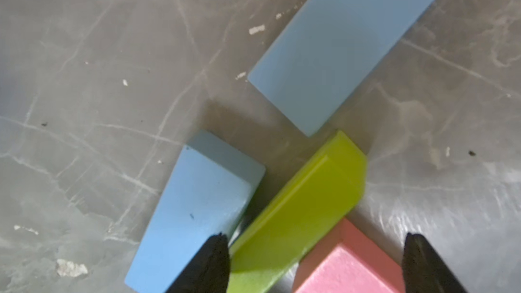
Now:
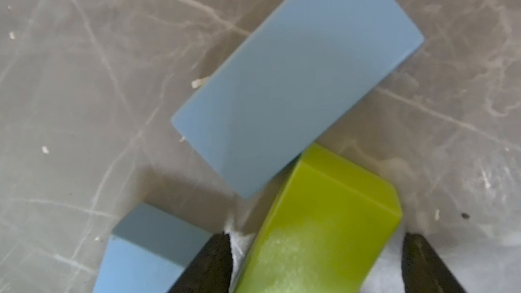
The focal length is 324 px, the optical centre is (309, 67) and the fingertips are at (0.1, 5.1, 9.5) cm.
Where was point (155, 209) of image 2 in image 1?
[212, 136]
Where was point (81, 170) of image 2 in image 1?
[152, 100]
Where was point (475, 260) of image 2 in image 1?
[480, 195]
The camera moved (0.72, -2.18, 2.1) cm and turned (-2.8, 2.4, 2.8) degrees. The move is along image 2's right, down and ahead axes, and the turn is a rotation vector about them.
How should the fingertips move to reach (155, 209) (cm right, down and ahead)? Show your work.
Match in image 1: (212, 136)
Lens distortion: small
With the camera's turn undone = (212, 136) rotated by (2.8, -2.4, -2.8) degrees = (201, 125)
Shift in y = 125 - 209 = -84 px
Pixels from centre = 125 - 67 = 58 px
Depth = (focal length × move down - pixels from centre × move ahead) / shift = (324 × (-2.18) - 58 × 2.1) / (-84) = (-706.32 - 121.8) / (-84) = -828.12 / (-84) = 9.9 cm
Right of the camera ≈ -4.7 cm
Down from the camera ≈ 4.0 cm
From the fingertips = (right, down, depth) - fingertips = (-4.7, 4.0, 9.9) - (0.1, 5.1, 9.5) = (-4.8, -1.1, 0.4) cm
Between the fingers? maybe
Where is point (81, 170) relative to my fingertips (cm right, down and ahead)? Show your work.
Match in image 1: (152, 100)
Lens distortion: small
With the camera's turn undone = (152, 100) rotated by (2.8, -2.4, -2.8) degrees = (137, 93)
Shift in y = 93 - 170 = -77 px
Pixels from centre = 93 - 67 = 26 px
Depth = (focal length × move down - pixels from centre × move ahead) / shift = (324 × (-2.18) - 26 × 2.1) / (-77) = (-706.32 - 54.6) / (-77) = -760.92 / (-77) = 9.9 cm
Right of the camera ≈ -7.0 cm
Down from the camera ≈ 2.9 cm
From the fingertips = (right, down, depth) - fingertips = (-7.0, 2.9, 9.9) - (0.1, 5.1, 9.5) = (-7.1, -2.2, 0.4) cm
Between the fingers? no
